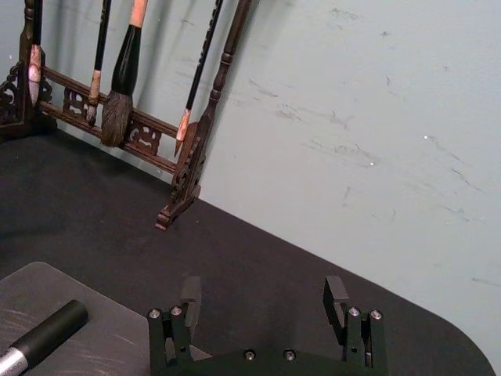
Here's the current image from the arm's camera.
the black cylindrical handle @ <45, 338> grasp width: 20 millimetres
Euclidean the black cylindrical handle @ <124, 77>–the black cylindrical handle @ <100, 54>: 47 millimetres
